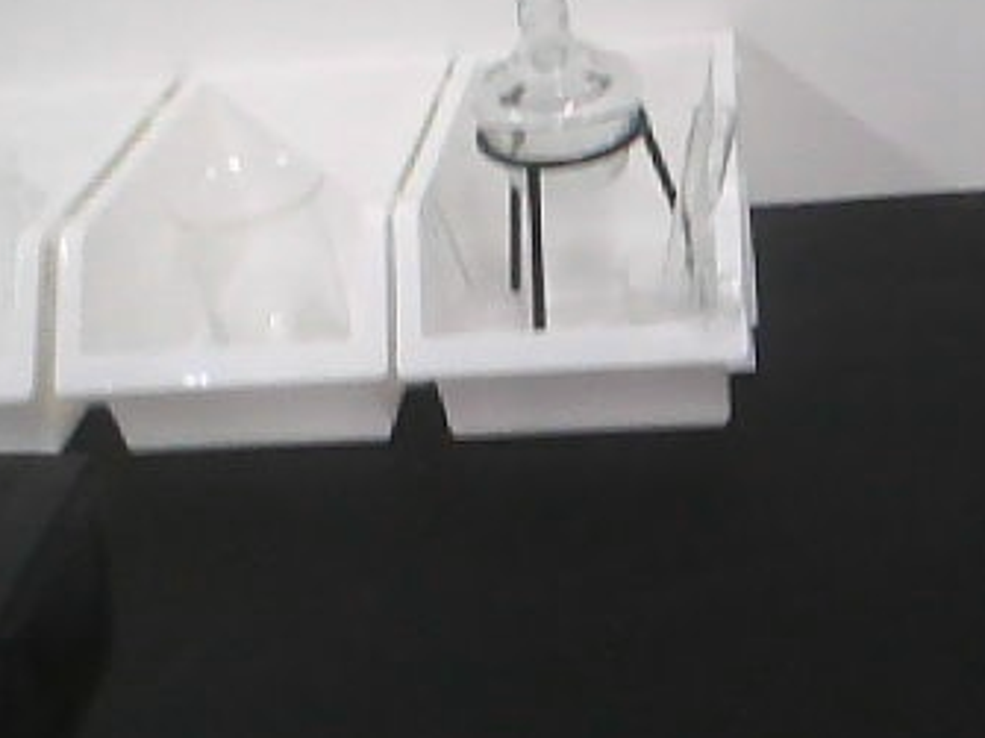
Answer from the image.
the white bin @ x=186, y=369 span across: 151 mm
